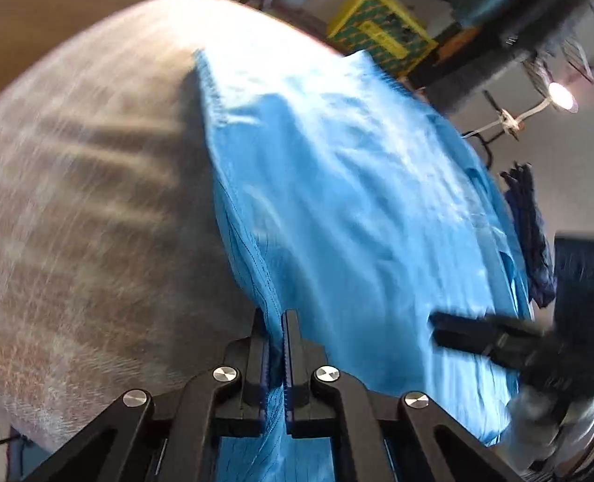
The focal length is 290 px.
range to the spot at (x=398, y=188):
31.2 cm
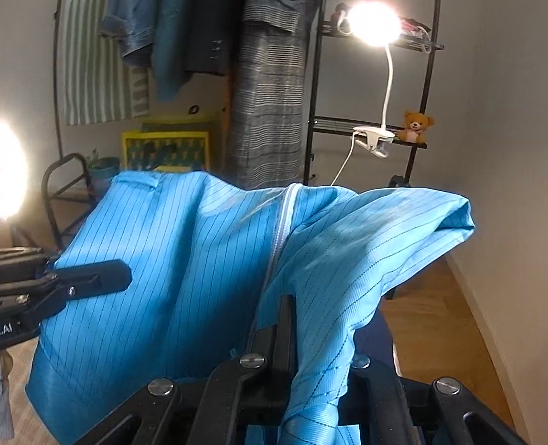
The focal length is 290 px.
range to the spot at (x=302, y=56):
68.8 cm
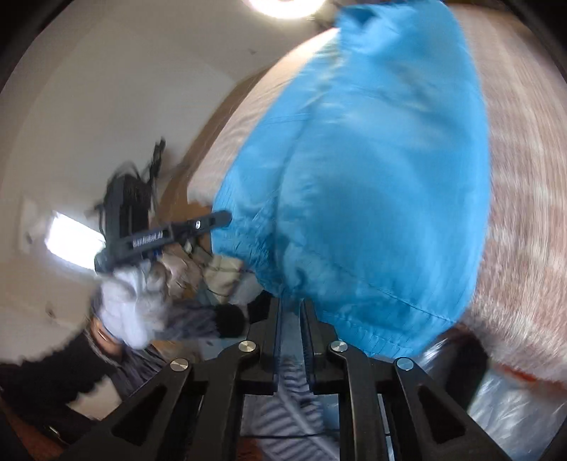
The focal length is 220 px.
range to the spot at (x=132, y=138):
170.4 cm
